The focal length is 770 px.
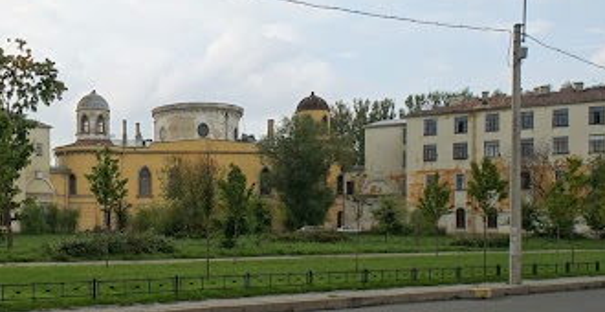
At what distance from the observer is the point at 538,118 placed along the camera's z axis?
243 feet

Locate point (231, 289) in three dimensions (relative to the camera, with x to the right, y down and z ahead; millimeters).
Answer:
(-1522, 2854, 16559)

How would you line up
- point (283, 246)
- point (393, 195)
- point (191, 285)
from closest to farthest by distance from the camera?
point (191, 285)
point (283, 246)
point (393, 195)

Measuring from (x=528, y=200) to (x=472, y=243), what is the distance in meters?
25.8

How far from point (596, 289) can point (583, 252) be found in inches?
822

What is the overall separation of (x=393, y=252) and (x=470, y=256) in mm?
3795

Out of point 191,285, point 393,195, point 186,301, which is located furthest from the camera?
point 393,195

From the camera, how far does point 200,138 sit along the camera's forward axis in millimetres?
77050

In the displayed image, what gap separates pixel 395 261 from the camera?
1214 inches

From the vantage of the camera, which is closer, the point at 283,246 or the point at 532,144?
the point at 283,246

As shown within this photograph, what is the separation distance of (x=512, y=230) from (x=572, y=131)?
55.3 meters

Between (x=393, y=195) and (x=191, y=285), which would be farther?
(x=393, y=195)

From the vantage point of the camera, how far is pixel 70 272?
22.3 meters

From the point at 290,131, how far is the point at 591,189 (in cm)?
2497

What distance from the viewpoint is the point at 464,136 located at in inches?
3021

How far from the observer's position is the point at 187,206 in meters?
53.6

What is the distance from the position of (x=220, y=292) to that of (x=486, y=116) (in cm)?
6294

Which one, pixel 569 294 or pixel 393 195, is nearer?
pixel 569 294

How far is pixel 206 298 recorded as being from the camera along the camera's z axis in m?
15.6

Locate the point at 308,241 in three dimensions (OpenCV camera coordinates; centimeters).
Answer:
(35, 515, 4699)

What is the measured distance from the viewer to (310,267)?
25.5 m

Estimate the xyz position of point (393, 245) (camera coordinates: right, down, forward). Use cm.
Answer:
(506, 503, 4448)

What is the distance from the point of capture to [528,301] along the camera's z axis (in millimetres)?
18004
